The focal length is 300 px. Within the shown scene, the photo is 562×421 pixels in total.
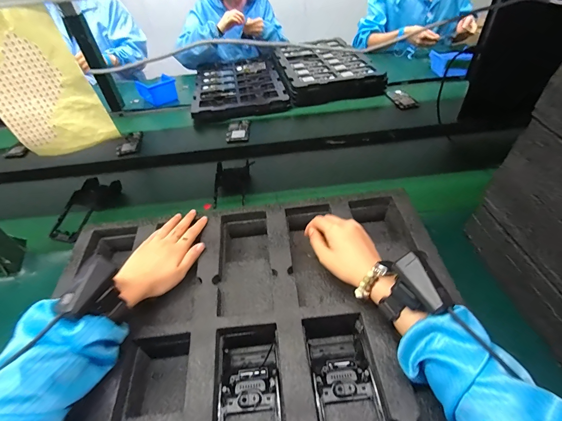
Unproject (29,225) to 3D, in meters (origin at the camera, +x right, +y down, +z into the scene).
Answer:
(-0.577, 0.036, 0.691)

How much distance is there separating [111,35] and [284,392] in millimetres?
1604

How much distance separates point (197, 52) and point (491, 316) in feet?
4.391

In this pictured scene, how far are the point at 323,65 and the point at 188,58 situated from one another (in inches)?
22.43

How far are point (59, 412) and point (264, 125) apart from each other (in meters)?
0.854

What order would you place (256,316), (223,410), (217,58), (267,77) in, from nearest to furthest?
(223,410) < (256,316) < (267,77) < (217,58)

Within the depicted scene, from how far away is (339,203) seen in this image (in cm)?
54.5

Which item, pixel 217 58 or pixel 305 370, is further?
pixel 217 58

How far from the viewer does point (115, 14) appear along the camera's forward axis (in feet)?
4.265

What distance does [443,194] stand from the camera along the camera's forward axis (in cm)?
63.1

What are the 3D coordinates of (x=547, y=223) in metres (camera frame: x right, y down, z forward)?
(0.370, 0.017, 0.418)

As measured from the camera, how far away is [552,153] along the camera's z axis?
0.399 metres

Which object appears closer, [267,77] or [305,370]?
[305,370]

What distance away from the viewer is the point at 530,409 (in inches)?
10.43

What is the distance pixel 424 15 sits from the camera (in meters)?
1.281

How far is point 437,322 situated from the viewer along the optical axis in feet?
1.043

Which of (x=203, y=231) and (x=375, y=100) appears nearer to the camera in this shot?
(x=203, y=231)

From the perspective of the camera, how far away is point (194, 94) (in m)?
1.072

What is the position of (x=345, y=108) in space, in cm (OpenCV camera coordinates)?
(21.9, -34.8, 102.8)

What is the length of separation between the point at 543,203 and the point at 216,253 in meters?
0.483

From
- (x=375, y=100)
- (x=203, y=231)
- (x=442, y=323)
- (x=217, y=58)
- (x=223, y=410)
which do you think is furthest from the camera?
(x=217, y=58)

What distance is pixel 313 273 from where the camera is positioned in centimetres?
48.0

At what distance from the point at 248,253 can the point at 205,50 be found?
1079 mm
